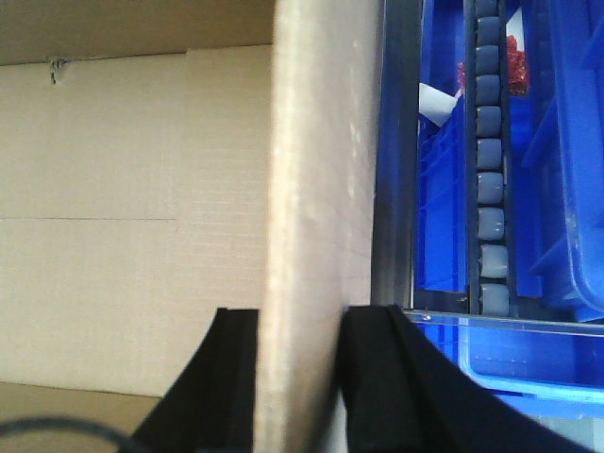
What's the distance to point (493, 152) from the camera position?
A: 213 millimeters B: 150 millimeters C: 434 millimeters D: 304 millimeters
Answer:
C
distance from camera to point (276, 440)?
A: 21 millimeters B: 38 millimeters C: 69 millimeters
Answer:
C
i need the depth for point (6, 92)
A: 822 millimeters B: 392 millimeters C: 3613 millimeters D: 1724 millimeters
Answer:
B
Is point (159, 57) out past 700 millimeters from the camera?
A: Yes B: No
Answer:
B
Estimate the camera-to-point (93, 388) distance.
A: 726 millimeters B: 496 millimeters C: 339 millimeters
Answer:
C
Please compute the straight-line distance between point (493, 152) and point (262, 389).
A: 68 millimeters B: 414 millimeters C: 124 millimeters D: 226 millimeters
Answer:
B
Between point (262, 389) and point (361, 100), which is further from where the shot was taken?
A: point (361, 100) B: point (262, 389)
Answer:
A
